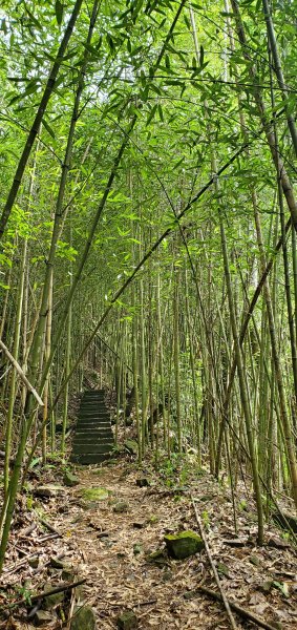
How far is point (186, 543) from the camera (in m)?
2.568
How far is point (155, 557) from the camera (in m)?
2.637
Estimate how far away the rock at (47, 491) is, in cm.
368.0
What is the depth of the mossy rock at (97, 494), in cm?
409.0
